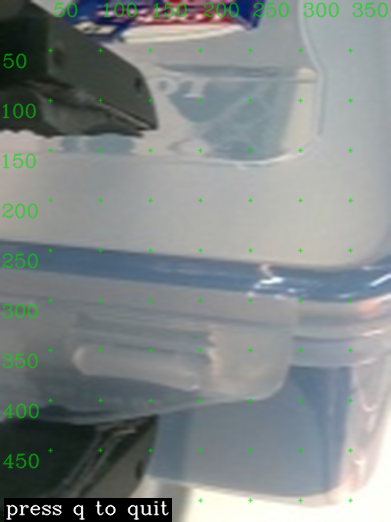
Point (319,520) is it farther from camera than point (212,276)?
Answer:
Yes
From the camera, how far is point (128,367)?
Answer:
8.2 cm
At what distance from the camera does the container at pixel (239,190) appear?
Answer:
9.1 cm
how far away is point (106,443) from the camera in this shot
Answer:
8.8 cm
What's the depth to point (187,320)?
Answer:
7.8 cm
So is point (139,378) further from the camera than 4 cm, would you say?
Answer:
Yes
